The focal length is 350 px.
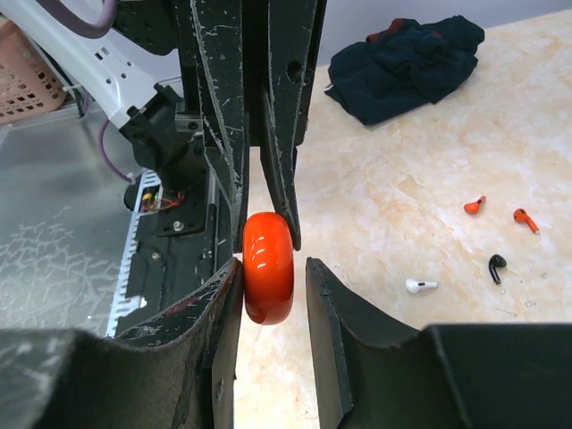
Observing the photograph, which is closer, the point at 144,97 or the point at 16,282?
the point at 144,97

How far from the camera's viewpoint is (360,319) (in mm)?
84

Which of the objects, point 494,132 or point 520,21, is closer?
point 494,132

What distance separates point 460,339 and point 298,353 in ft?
1.167

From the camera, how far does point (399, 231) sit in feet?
1.393

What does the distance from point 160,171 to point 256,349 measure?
0.269 meters

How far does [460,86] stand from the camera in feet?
1.814

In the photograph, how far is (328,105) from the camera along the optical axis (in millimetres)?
589

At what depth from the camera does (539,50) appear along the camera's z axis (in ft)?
1.856

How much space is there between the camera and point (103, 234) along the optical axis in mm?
512

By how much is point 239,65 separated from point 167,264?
1.179ft

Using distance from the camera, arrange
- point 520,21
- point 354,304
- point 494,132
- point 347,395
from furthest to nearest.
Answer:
point 520,21
point 494,132
point 354,304
point 347,395

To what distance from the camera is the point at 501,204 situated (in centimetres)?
41.8

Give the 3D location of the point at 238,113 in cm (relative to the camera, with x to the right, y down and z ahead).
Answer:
(-2.1, -4.6, 15.4)

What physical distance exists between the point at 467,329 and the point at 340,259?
0.389 metres

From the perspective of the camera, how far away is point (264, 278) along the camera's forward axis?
5.45 inches

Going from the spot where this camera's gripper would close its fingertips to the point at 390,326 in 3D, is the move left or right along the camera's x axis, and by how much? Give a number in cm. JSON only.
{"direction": "right", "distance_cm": 2.7}

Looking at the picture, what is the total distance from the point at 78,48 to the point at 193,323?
40.8 centimetres

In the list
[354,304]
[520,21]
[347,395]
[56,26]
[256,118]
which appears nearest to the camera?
[347,395]

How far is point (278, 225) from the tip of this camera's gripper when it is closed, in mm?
17

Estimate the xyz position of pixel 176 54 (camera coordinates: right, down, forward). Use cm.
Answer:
(-22.0, -32.6, 69.8)

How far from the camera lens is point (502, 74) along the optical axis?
1.801 feet

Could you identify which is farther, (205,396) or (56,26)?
(56,26)

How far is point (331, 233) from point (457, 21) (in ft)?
1.281

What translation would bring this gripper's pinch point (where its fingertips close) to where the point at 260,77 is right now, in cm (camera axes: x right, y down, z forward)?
(-0.8, -8.4, 1.0)

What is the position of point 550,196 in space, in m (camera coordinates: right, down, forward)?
(0.315, -0.025, 0.411)

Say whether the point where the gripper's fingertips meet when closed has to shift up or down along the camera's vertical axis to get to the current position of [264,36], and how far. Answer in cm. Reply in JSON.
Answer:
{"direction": "up", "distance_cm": 9.8}
